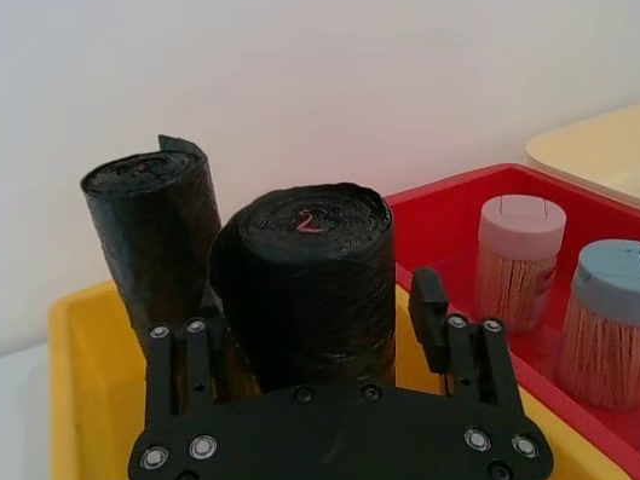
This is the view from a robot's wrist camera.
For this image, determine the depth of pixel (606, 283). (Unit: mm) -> It's about 250 mm away.
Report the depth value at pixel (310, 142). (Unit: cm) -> Maybe 39.6 cm.
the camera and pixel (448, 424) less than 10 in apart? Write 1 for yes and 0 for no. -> 1
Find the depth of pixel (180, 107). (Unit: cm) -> Pixel (180, 107) sits about 33.5 cm away.
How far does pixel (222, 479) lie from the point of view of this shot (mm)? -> I'd estimate 100 mm.
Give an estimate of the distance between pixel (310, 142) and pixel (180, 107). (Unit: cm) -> I get 10.9 cm.
